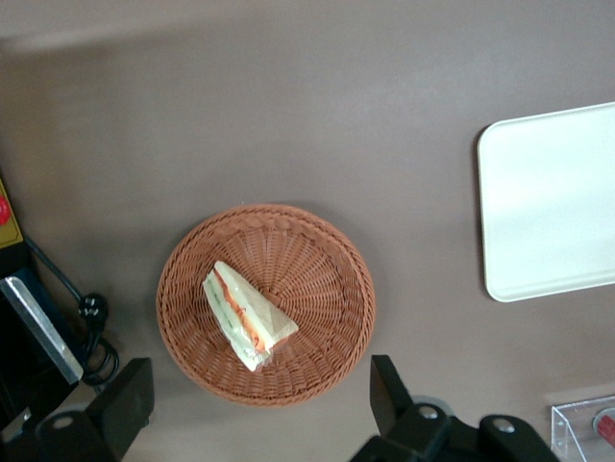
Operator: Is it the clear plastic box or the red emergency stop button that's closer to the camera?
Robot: the red emergency stop button
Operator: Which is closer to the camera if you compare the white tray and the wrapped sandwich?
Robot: the wrapped sandwich
